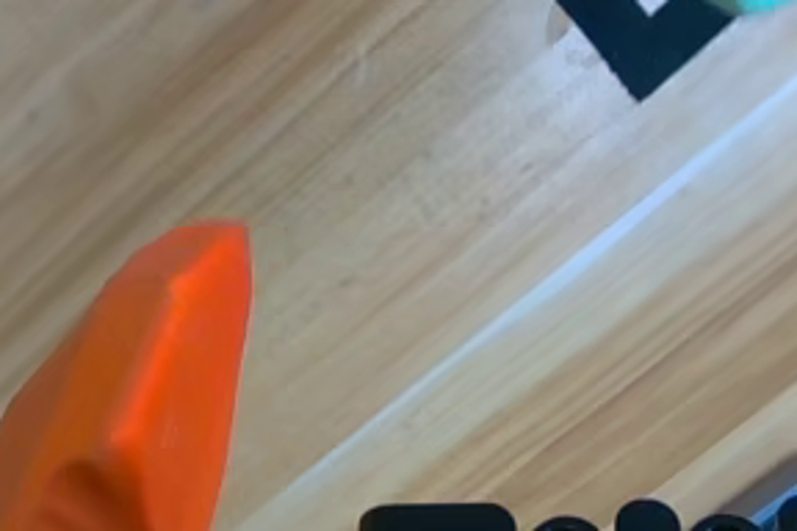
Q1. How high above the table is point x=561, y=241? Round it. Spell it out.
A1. Zero inches

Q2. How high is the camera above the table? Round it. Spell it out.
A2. Fourteen inches

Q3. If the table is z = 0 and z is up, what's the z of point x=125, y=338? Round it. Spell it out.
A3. Ten inches

